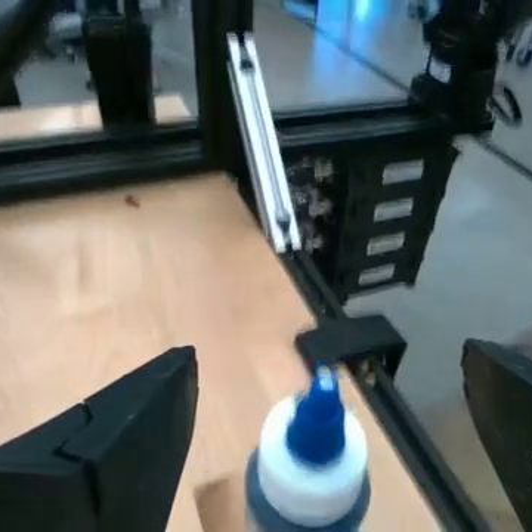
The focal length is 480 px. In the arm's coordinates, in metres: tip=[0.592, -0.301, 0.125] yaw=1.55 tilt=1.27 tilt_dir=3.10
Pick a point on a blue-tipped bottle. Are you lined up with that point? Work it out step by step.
Blue-tipped bottle: pixel (309, 458)
Going straight down, the gripper lands: below the picture
Gap right in the picture ≈ -0.003 m
Gap up in the picture ≈ -0.014 m (as if seen from straight overhead; perspective puts the point's pixel above the landing spot)
Picture right, in the arm's axes = (cos(yaw), sin(yaw)) = (cos(1.55), sin(1.55)) = (0.021, 1.000)
Picture up, in the arm's axes = (-sin(yaw), cos(yaw)) = (-1.000, 0.021)
Move = gap right * picture right + gap up * picture up = -0.003 * (0.021, 1.000) + (-0.014) * (-1.000, 0.021) = (0.014, -0.003) m
Target = tip + move = (0.592, -0.301) + (0.014, -0.003) = (0.606, -0.304) m
Distance to move = sqrt(0.014^2 + (-0.003)^2) = 0.014 m
Lined up (within 0.02 m)? 0.014 < 0.02, so yes
